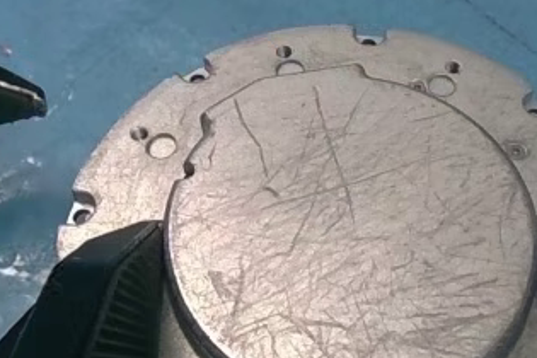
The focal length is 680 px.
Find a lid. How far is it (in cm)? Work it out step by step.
Position in the image: (350, 248)
Endpoints: (180, 181), (519, 324)
Span in the image = sqrt((519 - 180)^2 + (324 - 181)^2) = 368 px
Real span: about 5.4 cm
Distance from the camera = focal length * real span / span in the image = 680 * 5.4 / 368 = 10.0 cm
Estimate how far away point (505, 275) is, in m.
0.095
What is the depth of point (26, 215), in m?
0.169
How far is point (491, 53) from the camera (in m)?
0.199
